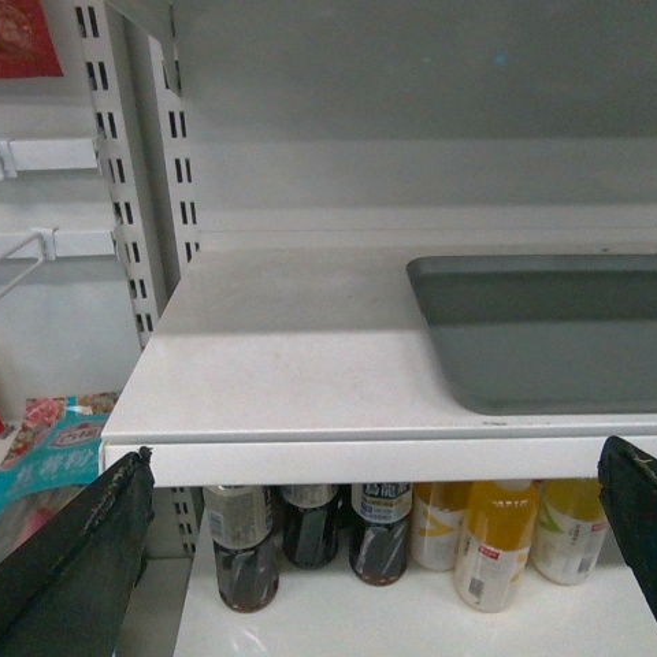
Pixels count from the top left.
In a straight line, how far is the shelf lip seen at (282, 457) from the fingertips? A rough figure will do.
27 centimeters
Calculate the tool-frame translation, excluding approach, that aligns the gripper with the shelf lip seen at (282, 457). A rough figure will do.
3 centimeters left, 18 centimeters down
